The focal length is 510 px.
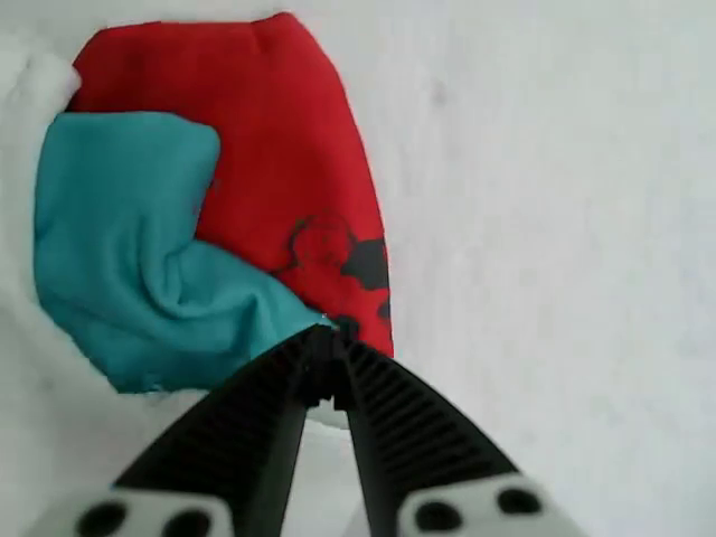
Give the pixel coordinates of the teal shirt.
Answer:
(122, 235)

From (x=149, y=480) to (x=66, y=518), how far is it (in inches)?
0.52

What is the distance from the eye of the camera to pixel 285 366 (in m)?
0.114

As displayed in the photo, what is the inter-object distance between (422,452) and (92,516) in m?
0.051

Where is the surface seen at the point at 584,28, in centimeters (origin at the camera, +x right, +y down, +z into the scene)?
(9.1, -8.9, 19.4)

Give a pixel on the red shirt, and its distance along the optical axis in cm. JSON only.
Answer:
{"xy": [284, 134], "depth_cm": 18.7}

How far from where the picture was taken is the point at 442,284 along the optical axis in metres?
0.226

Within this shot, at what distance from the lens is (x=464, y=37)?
0.649 ft

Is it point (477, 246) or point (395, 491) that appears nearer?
point (395, 491)

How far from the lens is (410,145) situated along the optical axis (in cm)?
21.0

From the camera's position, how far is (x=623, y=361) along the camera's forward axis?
0.233 metres

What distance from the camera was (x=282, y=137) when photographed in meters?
0.187

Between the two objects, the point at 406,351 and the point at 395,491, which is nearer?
the point at 395,491

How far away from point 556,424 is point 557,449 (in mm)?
13

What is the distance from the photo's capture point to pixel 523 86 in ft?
0.660

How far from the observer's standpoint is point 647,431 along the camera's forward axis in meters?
0.240

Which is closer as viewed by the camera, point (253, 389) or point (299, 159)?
point (253, 389)

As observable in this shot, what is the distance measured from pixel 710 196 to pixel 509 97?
9.5 cm

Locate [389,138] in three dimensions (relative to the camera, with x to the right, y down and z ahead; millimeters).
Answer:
(18, -51, 209)
